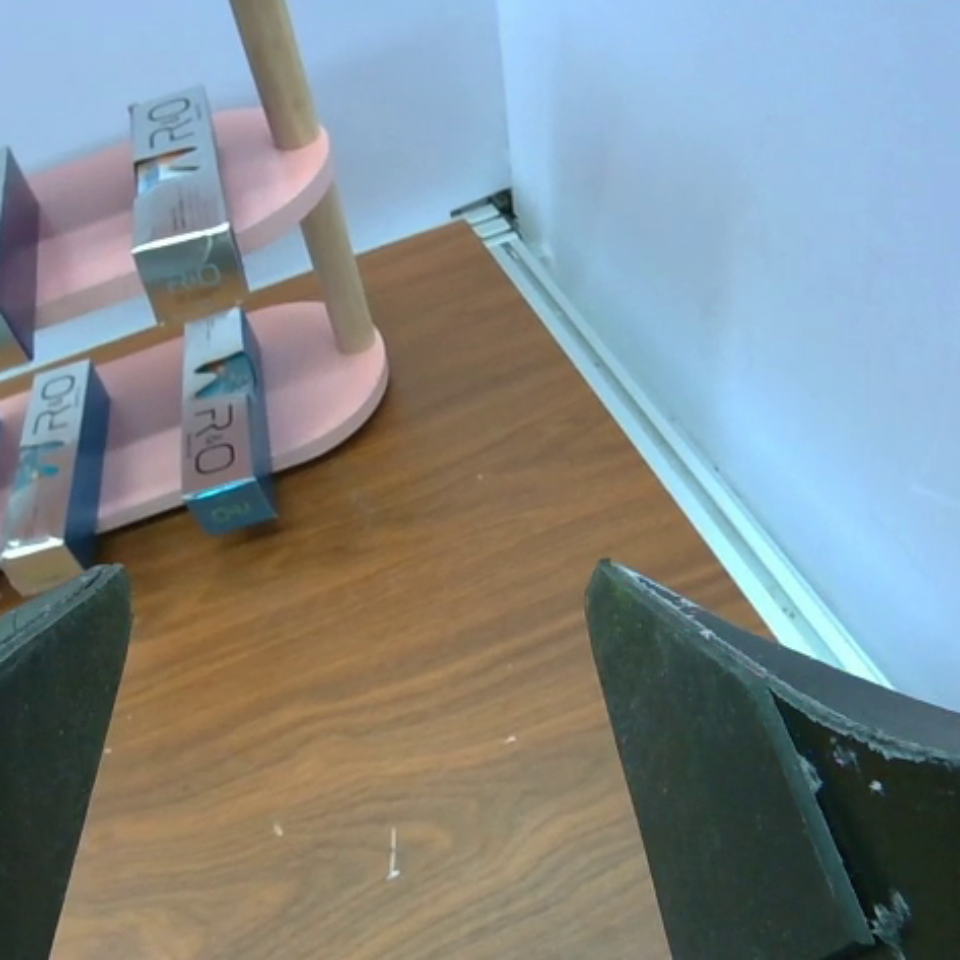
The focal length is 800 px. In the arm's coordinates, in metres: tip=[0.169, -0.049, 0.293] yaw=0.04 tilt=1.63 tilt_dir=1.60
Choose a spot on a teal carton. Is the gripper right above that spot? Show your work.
Teal carton: pixel (220, 423)
Spot straight below the gripper: (504, 957)
Offset right in the picture ~ -0.144 m
Offset up in the picture ~ 0.302 m
Picture right, in the arm's axes = (cos(yaw), sin(yaw)) = (cos(0.04), sin(0.04)) = (0.999, 0.040)
Picture up, in the arm's axes = (-sin(yaw), cos(yaw)) = (-0.040, 0.999)
Move = offset right * picture right + offset up * picture up = -0.144 * (0.999, 0.040) + 0.302 * (-0.040, 0.999) = (-0.156, 0.296) m
Target = tip + move = (0.169, -0.049) + (-0.156, 0.296) = (0.013, 0.247) m
Distance to move = sqrt((-0.156)**2 + 0.296**2) = 0.335 m
Lined up (within 0.02 m)? 0.335 >= 0.02, so no
